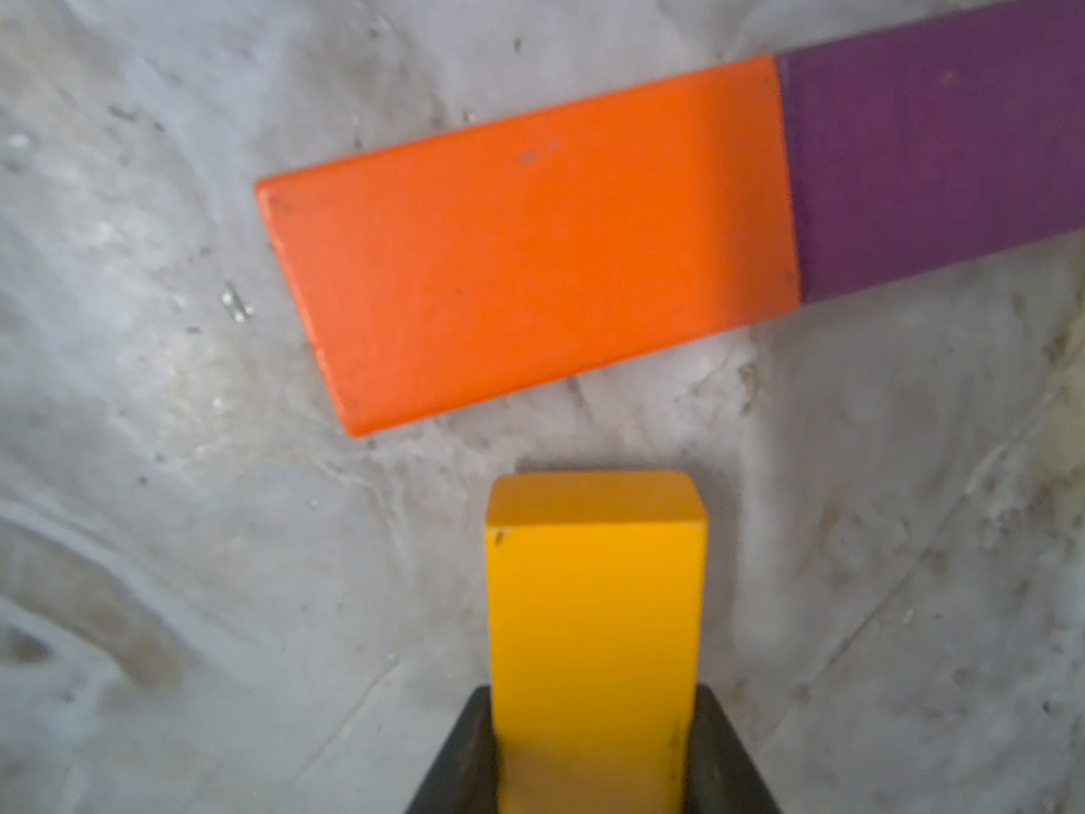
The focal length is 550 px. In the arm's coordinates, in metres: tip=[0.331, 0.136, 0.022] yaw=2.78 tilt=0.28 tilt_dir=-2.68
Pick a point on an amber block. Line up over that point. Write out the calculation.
Amber block: pixel (594, 636)
Where the gripper would land: (596, 715)
Error right in the picture ≈ -0.003 m
Error up in the picture ≈ 0.025 m
Picture right, in the arm's axes = (cos(yaw), sin(yaw)) = (cos(2.78), sin(2.78)) = (-0.935, 0.354)
Picture up, in the arm's axes = (-sin(yaw), cos(yaw)) = (-0.354, -0.935)
Move = error right × picture right + error up × picture up = -0.003 × (-0.935, 0.354) + 0.025 × (-0.354, -0.935) = (-0.006, -0.024) m
New position = tip + move = (0.331, 0.136) + (-0.006, -0.024) = (0.325, 0.112) m
Distance to move = √((-0.006)² + (-0.024)²) = 0.025 m
Lined up before the move (within 0.02 m)? 0.025 ≥ 0.02, so no
